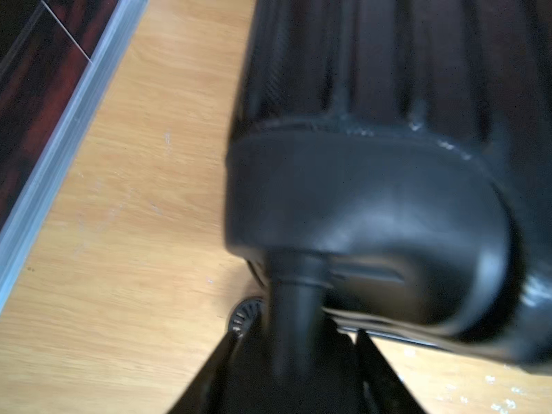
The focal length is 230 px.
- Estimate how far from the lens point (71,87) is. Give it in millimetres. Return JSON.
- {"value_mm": 350}
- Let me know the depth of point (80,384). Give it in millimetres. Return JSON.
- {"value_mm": 226}
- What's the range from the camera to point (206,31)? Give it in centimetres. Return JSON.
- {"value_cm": 35.0}
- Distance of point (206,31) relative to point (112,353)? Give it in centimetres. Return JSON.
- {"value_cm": 40.0}
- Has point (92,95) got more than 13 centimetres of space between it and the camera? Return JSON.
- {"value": true}
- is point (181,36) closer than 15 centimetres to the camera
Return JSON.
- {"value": false}
